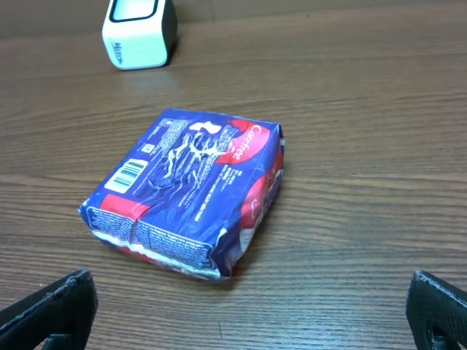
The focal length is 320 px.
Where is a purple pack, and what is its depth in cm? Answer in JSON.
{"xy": [176, 209], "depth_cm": 21.5}
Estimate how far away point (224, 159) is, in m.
0.240
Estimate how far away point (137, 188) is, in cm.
23.2
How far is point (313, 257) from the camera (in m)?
0.240
